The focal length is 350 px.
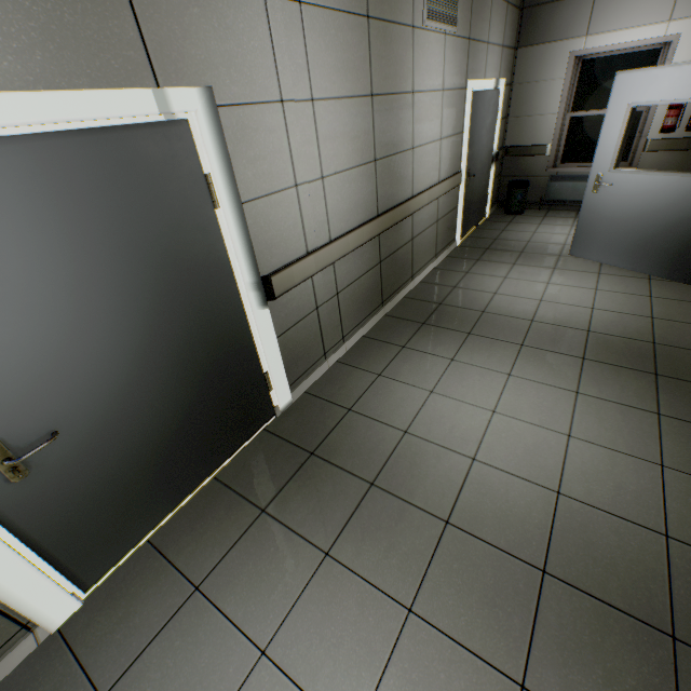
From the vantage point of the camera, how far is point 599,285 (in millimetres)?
4113

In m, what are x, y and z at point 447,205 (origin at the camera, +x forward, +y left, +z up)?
(4.98, -1.47, 2.01)

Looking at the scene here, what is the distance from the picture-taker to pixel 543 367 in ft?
9.89

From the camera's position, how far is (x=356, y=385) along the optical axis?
121 inches

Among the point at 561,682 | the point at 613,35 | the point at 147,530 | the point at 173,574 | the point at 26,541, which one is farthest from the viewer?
the point at 613,35

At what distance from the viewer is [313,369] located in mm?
3156

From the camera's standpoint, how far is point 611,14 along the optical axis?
16.9 ft

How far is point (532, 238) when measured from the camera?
565 centimetres

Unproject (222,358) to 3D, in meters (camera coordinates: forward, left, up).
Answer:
(2.24, 0.79, -0.09)

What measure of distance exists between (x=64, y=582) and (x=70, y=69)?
2.33 m

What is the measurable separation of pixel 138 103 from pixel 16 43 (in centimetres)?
39

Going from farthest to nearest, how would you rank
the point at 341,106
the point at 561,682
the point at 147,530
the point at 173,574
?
the point at 341,106, the point at 147,530, the point at 173,574, the point at 561,682

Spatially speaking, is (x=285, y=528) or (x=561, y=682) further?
(x=285, y=528)

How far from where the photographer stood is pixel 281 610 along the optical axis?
1724 millimetres

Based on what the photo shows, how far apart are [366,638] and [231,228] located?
2237mm

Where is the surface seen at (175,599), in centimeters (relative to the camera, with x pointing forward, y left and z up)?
(181, 89, -133)

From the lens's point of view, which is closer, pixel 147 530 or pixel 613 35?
pixel 147 530

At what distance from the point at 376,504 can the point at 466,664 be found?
32.4 inches

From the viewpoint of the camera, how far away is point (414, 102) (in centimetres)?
350

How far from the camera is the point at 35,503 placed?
1.55m

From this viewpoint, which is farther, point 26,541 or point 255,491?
point 255,491

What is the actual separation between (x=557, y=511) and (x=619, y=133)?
429 centimetres

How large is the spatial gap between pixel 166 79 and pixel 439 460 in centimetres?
260
